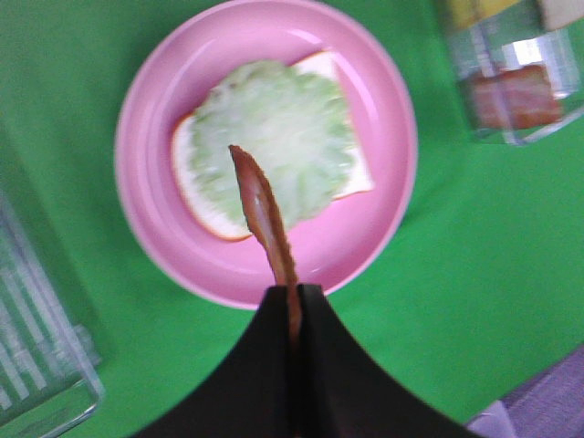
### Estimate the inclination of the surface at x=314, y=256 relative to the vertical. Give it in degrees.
71°

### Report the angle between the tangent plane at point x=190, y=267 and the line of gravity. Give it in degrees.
33°

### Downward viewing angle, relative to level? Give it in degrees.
71°

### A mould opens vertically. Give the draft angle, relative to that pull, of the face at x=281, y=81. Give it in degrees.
86°

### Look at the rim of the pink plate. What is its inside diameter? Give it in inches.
7.9 inches

